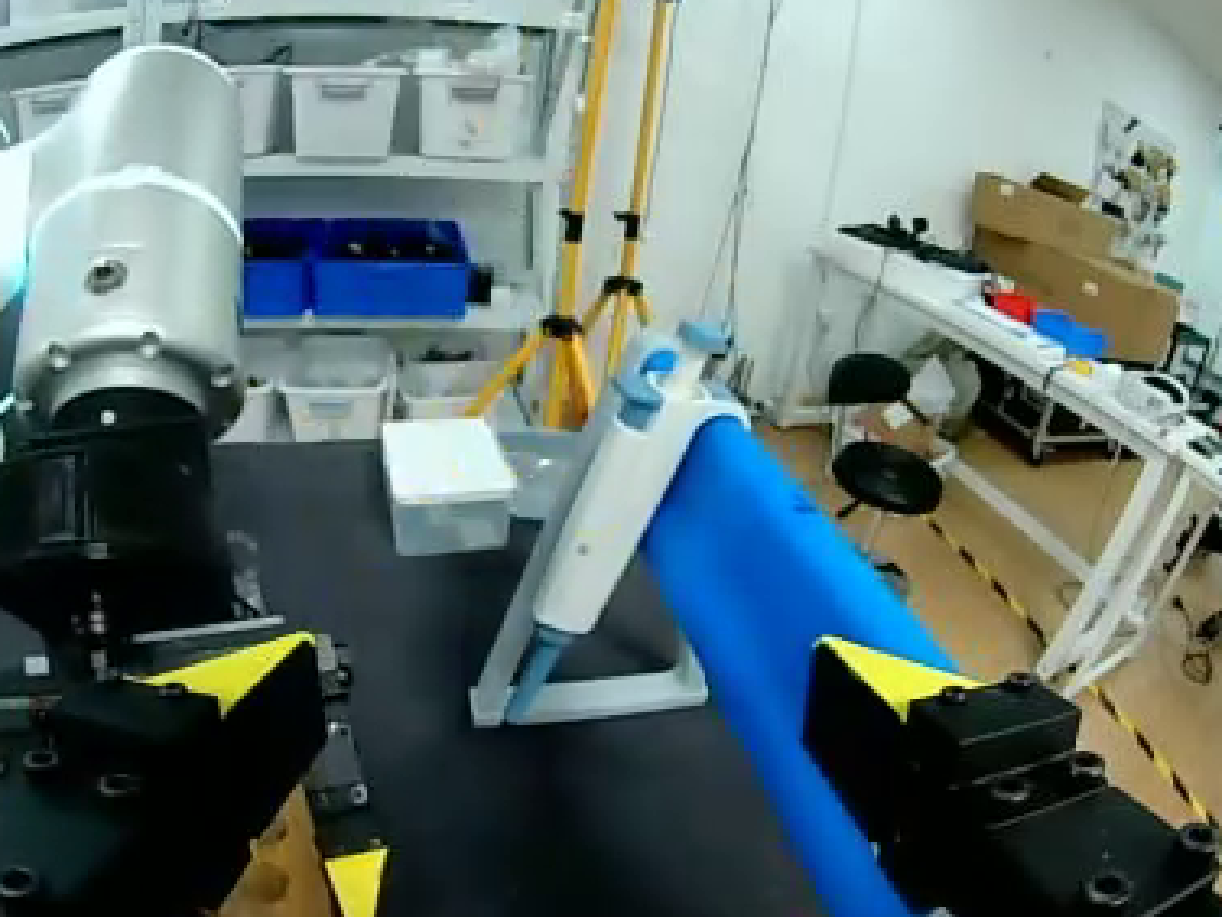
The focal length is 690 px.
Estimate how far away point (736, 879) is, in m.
0.322
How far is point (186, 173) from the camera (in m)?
0.238
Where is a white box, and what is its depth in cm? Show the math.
Location: (443, 466)
Edges: (391, 487), (515, 487)
Apparent span = 515 - 391 = 124 px
Real span ≈ 10.4 cm
Distance from the camera = focal length × real span / apparent span = 690 × 10.4 / 124 = 57.9 cm
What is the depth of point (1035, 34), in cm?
250.3
